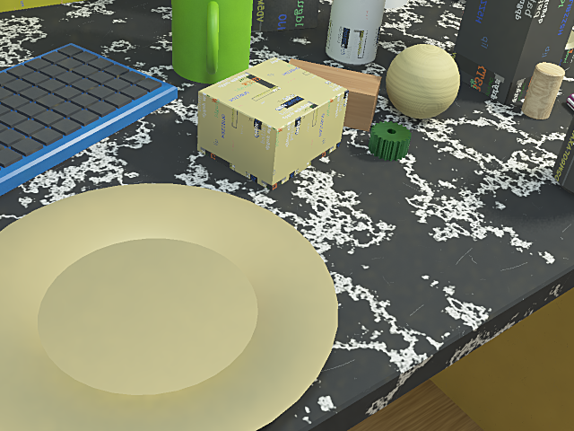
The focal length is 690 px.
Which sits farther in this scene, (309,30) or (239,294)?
(309,30)

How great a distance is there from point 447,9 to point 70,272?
0.627 metres

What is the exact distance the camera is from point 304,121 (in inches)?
20.48

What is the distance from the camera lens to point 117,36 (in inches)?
28.24

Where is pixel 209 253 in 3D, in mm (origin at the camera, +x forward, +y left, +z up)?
(460, 52, -25)

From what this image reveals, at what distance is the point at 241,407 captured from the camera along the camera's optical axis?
356 millimetres

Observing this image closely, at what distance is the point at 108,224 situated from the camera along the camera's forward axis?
46.6 centimetres

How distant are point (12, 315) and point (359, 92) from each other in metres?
0.335

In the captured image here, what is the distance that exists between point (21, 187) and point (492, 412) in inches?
45.20

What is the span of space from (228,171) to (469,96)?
0.926ft

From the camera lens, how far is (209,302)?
1.395 feet

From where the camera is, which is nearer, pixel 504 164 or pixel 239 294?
pixel 239 294

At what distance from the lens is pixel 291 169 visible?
21.18 inches

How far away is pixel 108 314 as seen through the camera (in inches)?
16.14

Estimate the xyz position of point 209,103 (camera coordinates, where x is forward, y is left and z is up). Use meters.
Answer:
(0.528, 0.059, 0.085)

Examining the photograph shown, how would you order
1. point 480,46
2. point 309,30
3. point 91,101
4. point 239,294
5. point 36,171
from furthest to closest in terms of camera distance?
point 309,30 > point 480,46 > point 91,101 > point 36,171 > point 239,294

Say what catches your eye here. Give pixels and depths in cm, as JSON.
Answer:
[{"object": "gear", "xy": [389, 141], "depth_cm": 56.6}, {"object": "box", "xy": [271, 121], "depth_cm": 50.3}, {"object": "cylinder", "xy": [543, 91], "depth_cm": 64.2}, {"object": "plate", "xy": [140, 315], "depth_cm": 41.2}]

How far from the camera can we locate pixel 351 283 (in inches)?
17.93
